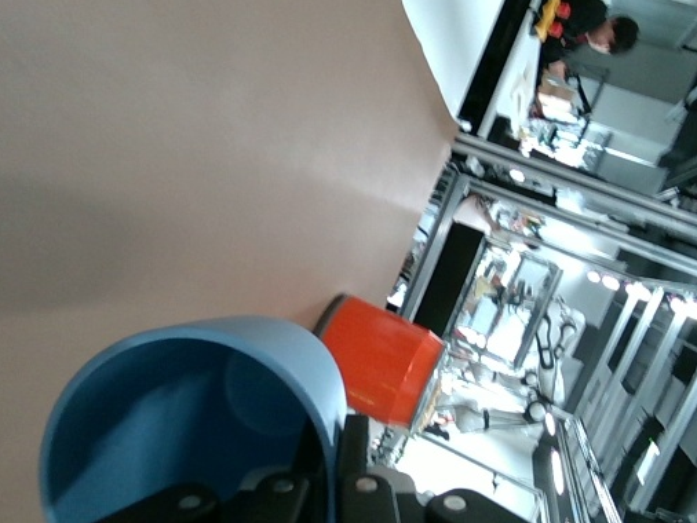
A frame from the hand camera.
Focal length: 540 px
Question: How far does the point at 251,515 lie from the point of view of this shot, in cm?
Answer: I'd say 10.9 centimetres.

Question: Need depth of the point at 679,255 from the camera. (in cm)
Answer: The camera is 154.7 centimetres from the point at 679,255.

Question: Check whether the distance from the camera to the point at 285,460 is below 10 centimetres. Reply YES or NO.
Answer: NO.

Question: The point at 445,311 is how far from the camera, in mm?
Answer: Close to 1885 millimetres.

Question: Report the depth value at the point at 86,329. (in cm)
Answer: Its depth is about 38.0 centimetres.

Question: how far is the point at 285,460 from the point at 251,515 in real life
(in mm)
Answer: My estimate is 122 millimetres.

